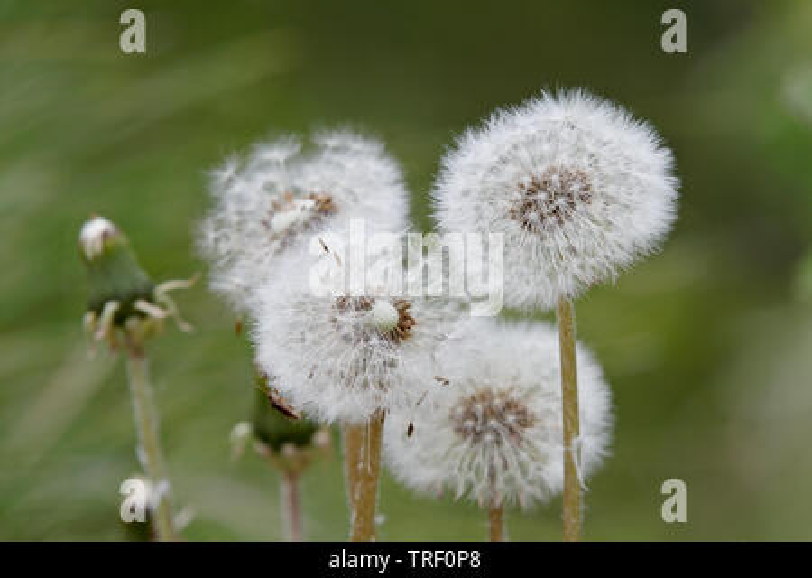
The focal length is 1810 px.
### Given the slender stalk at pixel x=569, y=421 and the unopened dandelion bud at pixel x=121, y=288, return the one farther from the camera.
the unopened dandelion bud

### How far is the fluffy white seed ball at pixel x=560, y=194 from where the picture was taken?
32.8 cm

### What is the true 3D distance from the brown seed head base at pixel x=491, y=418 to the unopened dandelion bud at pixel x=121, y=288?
7.7 cm

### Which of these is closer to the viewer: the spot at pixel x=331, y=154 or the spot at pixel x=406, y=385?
the spot at pixel x=406, y=385

